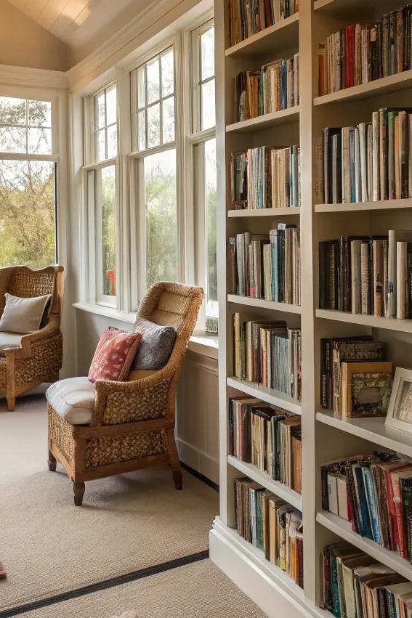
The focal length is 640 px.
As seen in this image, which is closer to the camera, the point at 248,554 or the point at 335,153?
the point at 335,153

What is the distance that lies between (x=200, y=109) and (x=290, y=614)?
256 centimetres

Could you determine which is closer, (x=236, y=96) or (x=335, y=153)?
(x=335, y=153)

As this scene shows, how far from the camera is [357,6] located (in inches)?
74.2

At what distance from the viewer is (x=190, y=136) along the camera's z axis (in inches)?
144

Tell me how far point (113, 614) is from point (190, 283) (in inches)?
73.7

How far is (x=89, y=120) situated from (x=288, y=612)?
4.33m

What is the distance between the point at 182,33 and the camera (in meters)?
3.67

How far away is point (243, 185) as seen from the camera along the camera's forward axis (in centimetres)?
246

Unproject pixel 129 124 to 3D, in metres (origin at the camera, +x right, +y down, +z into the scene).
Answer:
(-0.55, -1.34, 4.53)

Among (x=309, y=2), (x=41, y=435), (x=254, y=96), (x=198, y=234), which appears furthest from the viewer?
(x=41, y=435)

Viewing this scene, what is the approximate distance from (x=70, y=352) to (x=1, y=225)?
4.20 feet

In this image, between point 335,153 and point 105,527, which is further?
point 105,527

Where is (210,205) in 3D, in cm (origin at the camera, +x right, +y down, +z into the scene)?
(3, -60, 361)

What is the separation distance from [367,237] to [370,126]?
1.08ft

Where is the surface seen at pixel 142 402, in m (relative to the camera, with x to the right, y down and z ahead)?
(-0.31, 0.45, 3.24)

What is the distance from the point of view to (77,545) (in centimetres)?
288

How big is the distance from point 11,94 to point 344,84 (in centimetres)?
444

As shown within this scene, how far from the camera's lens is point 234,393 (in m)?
2.63

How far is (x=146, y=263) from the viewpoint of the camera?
449 centimetres

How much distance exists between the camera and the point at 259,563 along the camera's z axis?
2416mm

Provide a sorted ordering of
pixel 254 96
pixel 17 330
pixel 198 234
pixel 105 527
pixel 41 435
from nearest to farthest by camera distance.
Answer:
pixel 254 96, pixel 105 527, pixel 198 234, pixel 41 435, pixel 17 330

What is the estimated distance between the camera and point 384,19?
5.58 ft
